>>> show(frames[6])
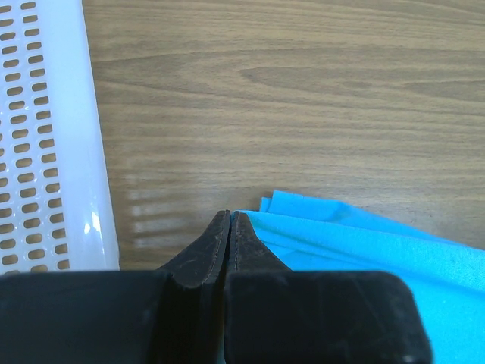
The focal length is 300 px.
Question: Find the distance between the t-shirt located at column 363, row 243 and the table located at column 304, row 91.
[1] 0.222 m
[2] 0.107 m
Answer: 2

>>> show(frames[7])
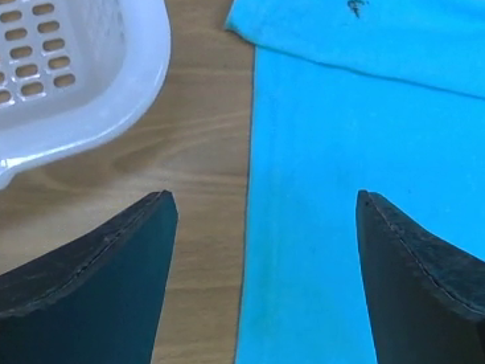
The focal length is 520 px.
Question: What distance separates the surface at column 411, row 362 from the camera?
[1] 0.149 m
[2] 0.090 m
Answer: 2

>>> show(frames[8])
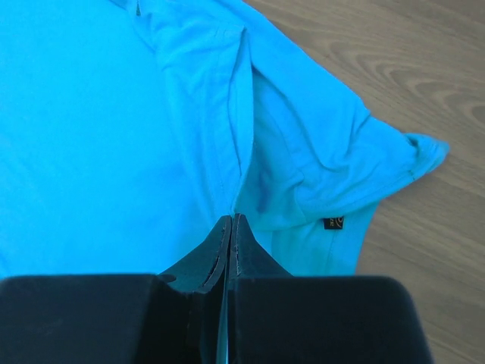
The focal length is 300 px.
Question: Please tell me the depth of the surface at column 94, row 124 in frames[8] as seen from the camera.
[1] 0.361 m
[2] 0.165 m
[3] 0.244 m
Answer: 3

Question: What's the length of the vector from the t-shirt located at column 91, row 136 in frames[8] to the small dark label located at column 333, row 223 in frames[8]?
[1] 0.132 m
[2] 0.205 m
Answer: 2

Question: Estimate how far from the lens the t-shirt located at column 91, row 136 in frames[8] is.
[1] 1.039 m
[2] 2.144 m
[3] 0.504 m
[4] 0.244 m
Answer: 4

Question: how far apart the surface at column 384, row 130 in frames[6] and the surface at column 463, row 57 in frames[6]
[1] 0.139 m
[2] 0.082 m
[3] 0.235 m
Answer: 2

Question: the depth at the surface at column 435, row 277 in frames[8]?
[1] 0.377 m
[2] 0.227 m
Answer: 2

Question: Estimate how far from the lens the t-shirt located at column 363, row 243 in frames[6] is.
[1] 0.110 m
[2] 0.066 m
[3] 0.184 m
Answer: 3

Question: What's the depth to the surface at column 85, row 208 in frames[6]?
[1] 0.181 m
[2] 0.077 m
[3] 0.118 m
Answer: 1

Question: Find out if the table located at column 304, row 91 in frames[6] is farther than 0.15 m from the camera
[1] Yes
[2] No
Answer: 1

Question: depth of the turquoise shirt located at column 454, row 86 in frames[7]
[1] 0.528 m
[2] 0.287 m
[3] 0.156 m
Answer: 2

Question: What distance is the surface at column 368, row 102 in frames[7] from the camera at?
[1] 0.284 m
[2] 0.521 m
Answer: 1

